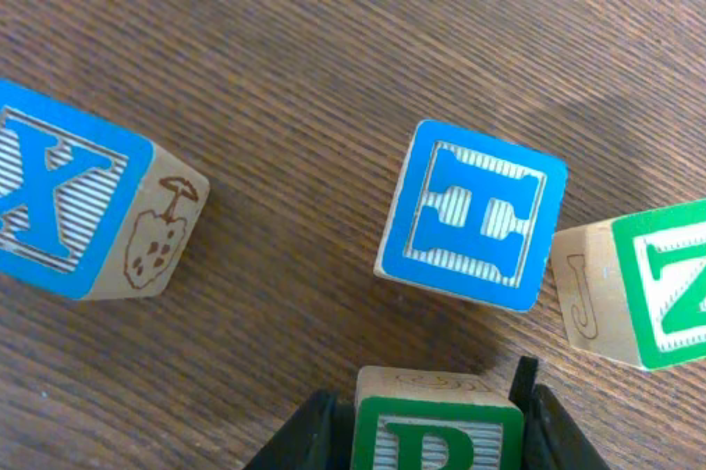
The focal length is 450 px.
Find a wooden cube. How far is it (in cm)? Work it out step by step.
Pixel: (662, 282)
Edges: (645, 211), (680, 363)
Apparent size = √((680 − 645)² + (363 − 211)²) = 156 px
Real size ≈ 3.0 cm
Distance = focal length × real size / apparent size = 450 × 3.0 / 156 = 8.7 cm
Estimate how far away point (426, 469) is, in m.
0.074
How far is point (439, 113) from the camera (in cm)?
11.5
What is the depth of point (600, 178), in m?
0.118
